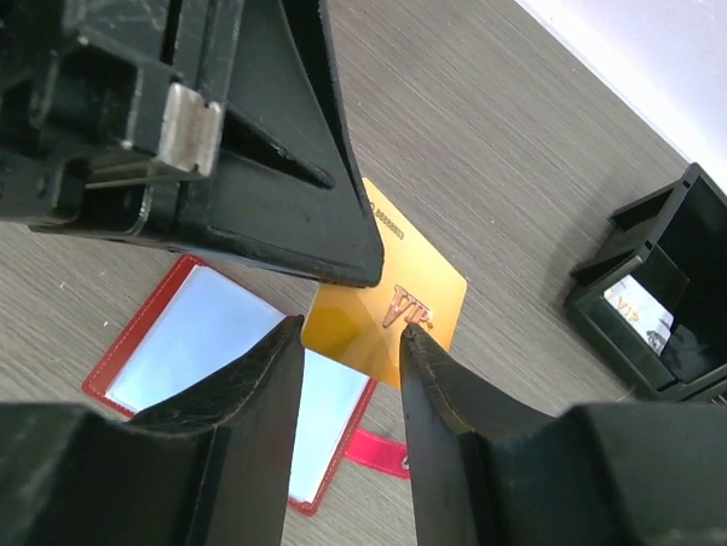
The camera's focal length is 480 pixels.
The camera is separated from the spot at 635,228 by forty-two centimetres.
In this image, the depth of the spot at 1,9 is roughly six centimetres.
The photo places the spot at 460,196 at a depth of forty-one centimetres.
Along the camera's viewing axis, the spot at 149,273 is thirty centimetres out.
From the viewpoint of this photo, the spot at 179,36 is seven centimetres away.
